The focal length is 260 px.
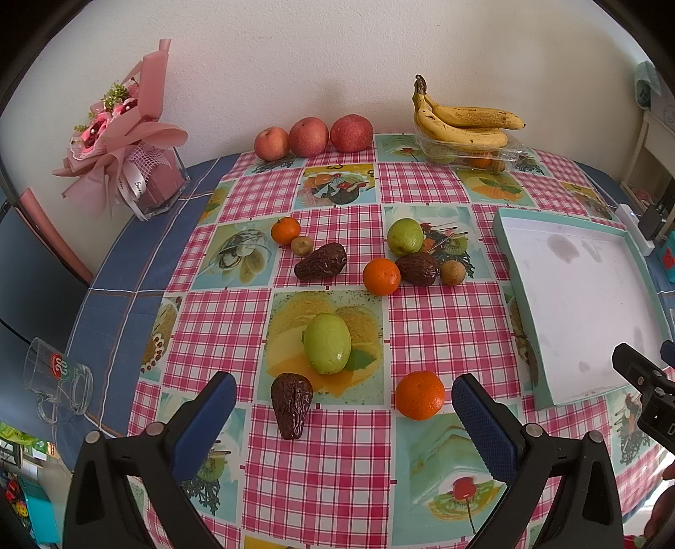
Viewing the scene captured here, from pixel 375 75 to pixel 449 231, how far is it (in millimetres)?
351

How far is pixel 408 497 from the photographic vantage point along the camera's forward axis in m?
0.154

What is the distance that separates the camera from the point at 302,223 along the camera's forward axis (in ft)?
1.080

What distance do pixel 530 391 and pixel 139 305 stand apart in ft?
1.614

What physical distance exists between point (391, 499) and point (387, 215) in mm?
307

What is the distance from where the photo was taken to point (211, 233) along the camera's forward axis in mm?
350

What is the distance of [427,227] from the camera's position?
0.299m

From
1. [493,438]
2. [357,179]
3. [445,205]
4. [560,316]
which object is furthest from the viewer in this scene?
[357,179]

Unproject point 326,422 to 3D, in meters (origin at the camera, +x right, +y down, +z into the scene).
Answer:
(-0.013, 0.104, 0.199)

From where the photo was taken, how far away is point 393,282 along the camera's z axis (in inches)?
9.36

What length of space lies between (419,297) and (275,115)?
477 mm

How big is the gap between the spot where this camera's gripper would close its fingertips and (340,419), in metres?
0.095

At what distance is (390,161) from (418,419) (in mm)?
391

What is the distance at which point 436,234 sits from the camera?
0.959 feet

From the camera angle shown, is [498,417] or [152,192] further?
[152,192]

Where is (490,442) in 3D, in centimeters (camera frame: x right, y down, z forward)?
(5.1, 4.9, 6.8)

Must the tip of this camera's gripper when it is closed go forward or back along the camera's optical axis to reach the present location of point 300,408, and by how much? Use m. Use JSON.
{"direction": "forward", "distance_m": 0.056}

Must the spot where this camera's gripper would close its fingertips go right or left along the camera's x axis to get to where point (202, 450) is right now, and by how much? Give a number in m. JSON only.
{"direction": "left", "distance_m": 0.048}

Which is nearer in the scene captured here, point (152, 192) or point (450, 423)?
point (450, 423)

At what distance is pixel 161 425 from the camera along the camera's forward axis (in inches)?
2.45

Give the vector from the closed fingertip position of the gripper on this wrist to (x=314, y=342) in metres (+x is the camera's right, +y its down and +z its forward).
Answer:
(-0.022, 0.002, 0.075)

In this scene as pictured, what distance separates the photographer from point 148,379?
234 millimetres

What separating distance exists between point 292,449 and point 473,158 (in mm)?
467

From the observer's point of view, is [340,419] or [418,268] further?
[418,268]

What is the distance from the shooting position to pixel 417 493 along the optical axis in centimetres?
15.4

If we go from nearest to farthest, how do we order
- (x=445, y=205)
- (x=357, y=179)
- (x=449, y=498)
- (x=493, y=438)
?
1. (x=493, y=438)
2. (x=449, y=498)
3. (x=445, y=205)
4. (x=357, y=179)

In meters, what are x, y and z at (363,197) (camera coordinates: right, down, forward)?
(0.029, -0.137, 0.336)
